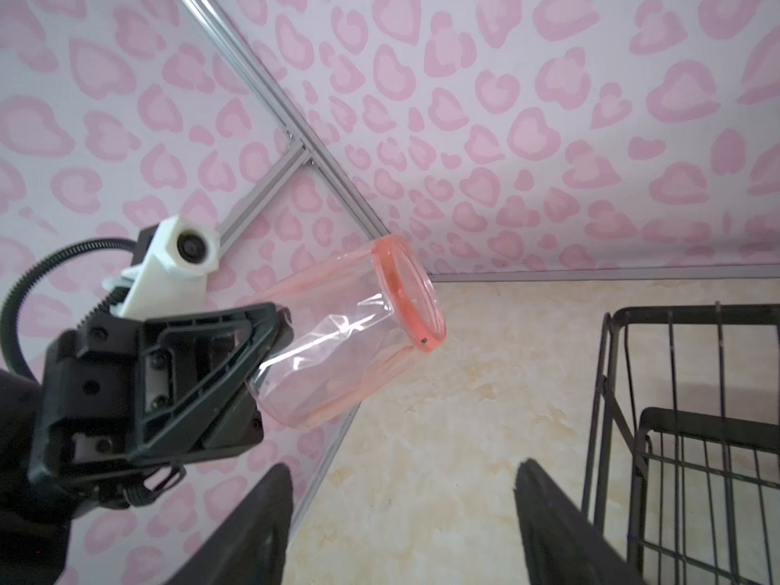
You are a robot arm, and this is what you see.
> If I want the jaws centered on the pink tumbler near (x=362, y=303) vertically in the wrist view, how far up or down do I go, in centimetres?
1.8 cm up.
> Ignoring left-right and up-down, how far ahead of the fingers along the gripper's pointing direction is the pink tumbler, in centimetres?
6.8 cm.
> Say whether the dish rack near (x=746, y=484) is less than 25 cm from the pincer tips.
No.
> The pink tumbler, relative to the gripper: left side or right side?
Left.
